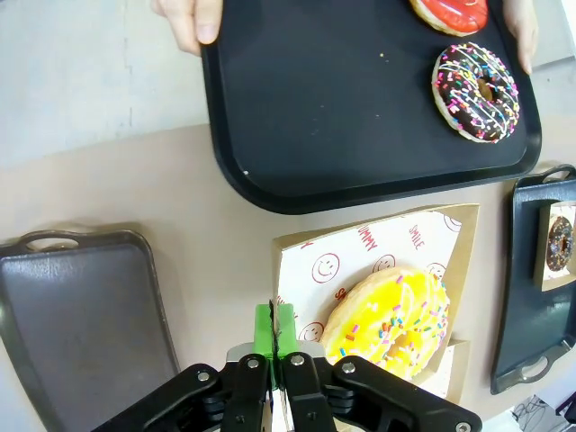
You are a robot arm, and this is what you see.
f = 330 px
| depth of the printed liner at 361,260 (m) | 0.17 |
| the spot at pixel 558,207 distance from lens (m) | 0.39 |
| the spot at pixel 543,73 vs the spot at pixel 174,410 nearer | spot at pixel 174,410 |
| the spot at pixel 223,314 vs the spot at pixel 444,391 nearer | spot at pixel 223,314 |
| the spot at pixel 500,302 camera distance (m) | 0.44 |
